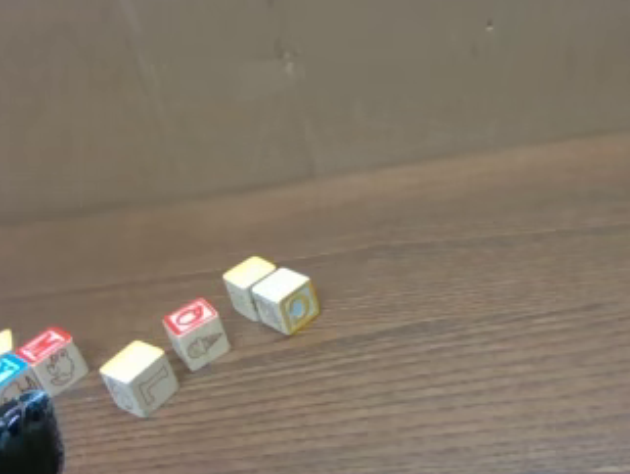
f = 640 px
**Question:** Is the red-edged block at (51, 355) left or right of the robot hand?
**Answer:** left

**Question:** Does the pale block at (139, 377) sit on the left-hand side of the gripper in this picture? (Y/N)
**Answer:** Y

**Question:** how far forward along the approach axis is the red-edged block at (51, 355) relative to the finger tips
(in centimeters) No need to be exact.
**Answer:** around 26 centimeters

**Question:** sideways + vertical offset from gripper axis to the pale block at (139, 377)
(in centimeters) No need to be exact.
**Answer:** 13 centimeters to the left, then 18 centimeters down

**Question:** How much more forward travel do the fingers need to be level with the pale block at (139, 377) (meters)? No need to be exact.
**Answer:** around 0.23 meters

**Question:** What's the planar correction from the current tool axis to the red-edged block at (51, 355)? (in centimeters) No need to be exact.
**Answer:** 21 centimeters to the left, then 20 centimeters down

